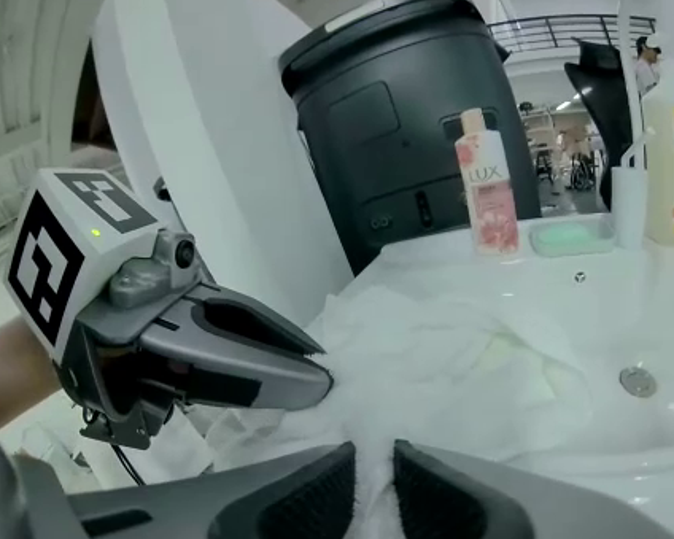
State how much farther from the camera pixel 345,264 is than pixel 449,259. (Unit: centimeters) Roughly 25.6cm.
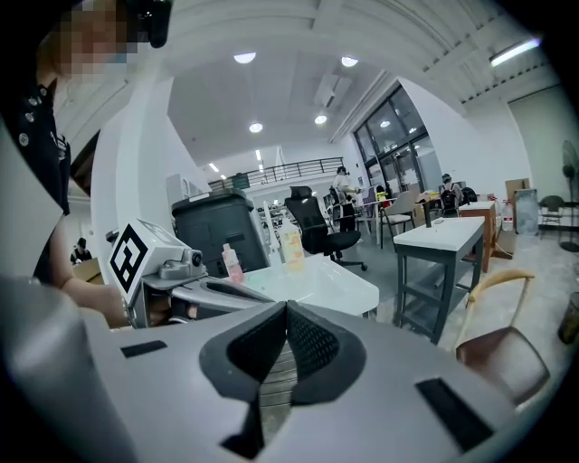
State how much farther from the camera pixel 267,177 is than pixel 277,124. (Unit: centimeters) Roughly 129.7cm.
